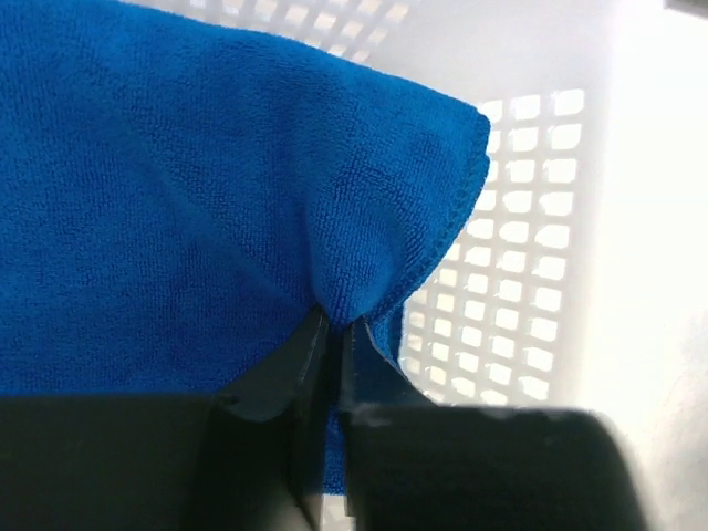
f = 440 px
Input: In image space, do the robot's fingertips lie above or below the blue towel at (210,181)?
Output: below
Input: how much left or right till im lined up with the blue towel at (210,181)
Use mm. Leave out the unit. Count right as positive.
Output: -42
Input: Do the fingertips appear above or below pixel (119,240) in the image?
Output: below
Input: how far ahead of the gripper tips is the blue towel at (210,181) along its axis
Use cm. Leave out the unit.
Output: 3.1
